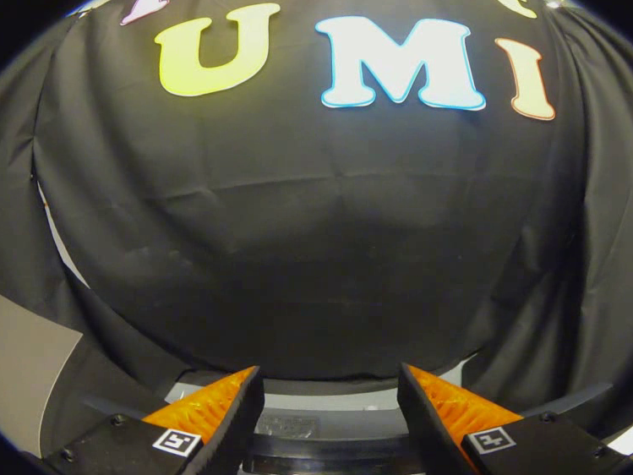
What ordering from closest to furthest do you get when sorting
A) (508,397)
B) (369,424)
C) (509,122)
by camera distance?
(369,424), (509,122), (508,397)

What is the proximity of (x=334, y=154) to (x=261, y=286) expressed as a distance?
1.444 feet

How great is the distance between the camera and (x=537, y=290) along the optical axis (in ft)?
2.316

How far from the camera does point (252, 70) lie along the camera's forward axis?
509 millimetres

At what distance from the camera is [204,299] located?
76.9 cm

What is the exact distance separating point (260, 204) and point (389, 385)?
0.877 meters

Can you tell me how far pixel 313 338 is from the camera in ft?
2.696

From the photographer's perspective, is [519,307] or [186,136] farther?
[519,307]

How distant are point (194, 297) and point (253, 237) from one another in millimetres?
308

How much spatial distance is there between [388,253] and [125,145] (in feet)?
2.502

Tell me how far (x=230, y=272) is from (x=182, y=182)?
1.003ft

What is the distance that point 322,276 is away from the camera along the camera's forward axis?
0.718 m

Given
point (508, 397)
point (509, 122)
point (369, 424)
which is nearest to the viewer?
point (369, 424)

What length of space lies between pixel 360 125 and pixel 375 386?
998 mm

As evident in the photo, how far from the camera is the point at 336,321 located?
78.7 centimetres

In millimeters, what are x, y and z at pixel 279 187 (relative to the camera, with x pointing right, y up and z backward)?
(-85, 133, -622)

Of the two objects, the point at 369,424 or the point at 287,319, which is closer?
the point at 369,424

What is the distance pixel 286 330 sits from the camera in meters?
0.813

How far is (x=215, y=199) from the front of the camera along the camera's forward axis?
639mm

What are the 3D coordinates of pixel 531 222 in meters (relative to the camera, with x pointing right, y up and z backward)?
(0.643, 0.074, -0.653)

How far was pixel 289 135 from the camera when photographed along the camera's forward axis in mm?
573

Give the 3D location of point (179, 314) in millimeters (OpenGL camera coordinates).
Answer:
(-451, -274, -790)

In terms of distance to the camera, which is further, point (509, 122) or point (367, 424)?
point (509, 122)
